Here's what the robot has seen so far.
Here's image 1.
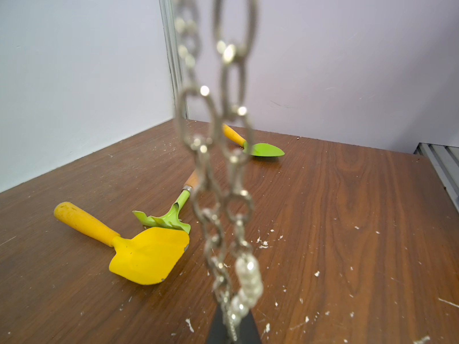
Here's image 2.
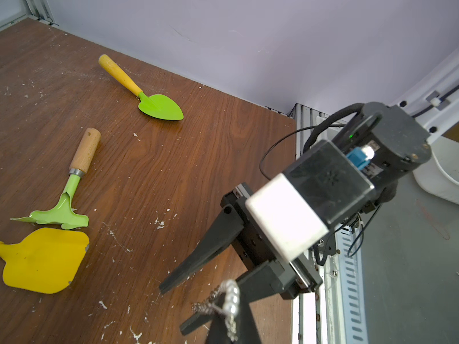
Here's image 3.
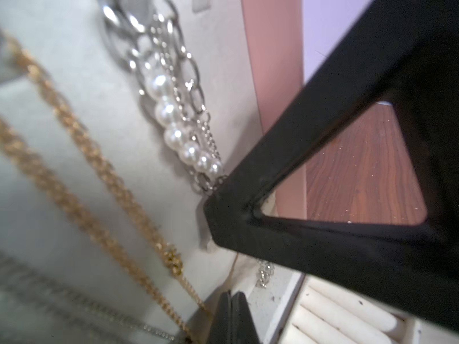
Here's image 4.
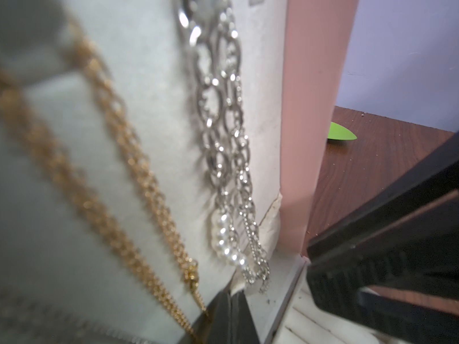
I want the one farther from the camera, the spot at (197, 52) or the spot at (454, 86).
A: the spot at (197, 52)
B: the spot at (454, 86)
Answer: B
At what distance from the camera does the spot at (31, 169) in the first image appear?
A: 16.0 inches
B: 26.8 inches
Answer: A
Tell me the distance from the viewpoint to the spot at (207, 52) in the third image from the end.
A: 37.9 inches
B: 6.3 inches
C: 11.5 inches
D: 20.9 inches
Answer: D
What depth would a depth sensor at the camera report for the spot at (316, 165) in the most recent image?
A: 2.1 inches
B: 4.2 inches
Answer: B
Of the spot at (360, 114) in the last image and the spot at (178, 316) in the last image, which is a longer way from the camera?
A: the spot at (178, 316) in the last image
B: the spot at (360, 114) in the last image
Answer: B
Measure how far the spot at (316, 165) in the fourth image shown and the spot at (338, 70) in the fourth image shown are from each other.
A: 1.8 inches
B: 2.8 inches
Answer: A
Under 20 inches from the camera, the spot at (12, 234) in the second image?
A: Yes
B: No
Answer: A
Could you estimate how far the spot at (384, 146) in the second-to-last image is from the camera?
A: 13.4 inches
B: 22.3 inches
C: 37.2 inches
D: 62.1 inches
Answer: A
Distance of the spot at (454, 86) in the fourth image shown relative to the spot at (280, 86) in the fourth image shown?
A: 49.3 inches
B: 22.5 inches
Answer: B
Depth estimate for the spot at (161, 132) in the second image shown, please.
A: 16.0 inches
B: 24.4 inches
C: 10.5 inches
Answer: A
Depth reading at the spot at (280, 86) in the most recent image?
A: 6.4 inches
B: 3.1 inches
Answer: B
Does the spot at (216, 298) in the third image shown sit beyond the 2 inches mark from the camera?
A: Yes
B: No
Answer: A
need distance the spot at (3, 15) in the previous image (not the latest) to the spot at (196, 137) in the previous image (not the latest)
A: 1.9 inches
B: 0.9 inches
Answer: A
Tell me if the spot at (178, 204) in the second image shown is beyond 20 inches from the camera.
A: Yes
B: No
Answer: B
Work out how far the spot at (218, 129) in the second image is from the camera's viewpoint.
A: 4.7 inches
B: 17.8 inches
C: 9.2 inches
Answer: B
